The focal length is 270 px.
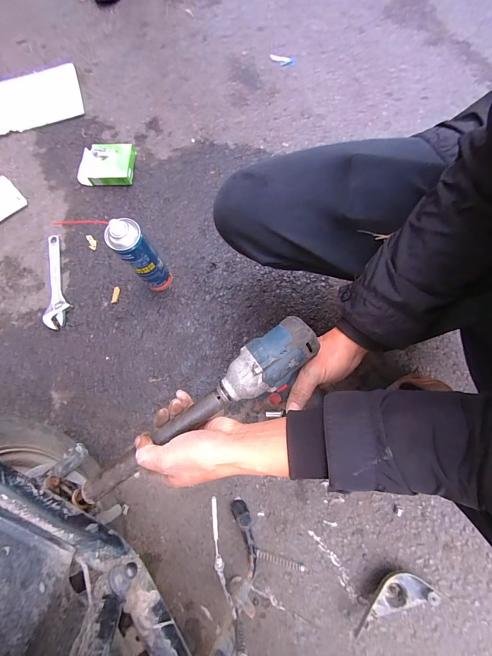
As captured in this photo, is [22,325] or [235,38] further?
[235,38]

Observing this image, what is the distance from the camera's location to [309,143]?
75.5 cm

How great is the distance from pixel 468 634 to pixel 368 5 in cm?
159.8

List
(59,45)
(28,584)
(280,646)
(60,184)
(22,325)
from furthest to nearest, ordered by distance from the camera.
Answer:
(59,45) > (60,184) > (22,325) > (280,646) > (28,584)

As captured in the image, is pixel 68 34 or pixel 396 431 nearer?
pixel 396 431

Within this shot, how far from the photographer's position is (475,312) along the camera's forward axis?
314 mm

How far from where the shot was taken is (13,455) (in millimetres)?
365

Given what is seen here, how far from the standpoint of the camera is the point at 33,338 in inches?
24.98

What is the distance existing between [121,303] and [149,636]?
56.5cm

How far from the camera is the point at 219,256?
681 millimetres

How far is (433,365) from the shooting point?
0.607 metres

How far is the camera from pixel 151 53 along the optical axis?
2.736ft

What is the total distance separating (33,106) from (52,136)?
12.2cm

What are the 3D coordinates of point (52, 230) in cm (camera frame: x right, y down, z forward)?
(-49.5, -25.0, 70.0)

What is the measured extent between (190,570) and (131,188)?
2.897ft

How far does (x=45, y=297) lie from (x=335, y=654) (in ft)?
3.053

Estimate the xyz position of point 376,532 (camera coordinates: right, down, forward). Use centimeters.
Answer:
(25.3, 39.7, 53.3)

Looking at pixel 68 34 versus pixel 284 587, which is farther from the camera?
pixel 68 34

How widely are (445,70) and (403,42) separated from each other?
154 millimetres

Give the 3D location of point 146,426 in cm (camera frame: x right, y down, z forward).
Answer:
(-21.6, 21.2, 59.3)

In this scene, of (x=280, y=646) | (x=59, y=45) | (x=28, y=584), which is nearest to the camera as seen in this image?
(x=28, y=584)

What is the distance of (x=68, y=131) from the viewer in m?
0.761

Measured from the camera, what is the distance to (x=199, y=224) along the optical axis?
0.701 m
